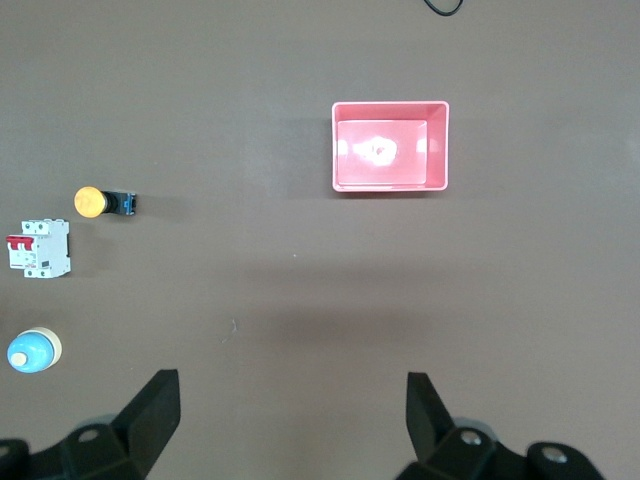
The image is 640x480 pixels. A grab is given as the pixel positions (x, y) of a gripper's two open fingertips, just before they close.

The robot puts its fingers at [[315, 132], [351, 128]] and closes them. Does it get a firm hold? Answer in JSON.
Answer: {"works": true}

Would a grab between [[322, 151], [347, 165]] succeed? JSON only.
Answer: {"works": false, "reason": "off_balance"}

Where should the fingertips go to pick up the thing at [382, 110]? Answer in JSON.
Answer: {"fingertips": [[388, 129], [390, 90]]}

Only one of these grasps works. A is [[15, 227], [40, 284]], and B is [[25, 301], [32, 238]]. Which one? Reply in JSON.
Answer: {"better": "A", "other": "finger_hits_object"}

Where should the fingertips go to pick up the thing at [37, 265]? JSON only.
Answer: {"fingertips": [[36, 279], [37, 216]]}

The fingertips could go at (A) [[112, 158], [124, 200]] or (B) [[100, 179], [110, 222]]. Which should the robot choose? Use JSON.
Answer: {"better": "B", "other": "slips"}

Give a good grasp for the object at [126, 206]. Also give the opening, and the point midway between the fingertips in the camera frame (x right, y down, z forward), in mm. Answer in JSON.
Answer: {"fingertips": [[101, 225], [103, 177]], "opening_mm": 63, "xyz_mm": [-289, -52, 505]}

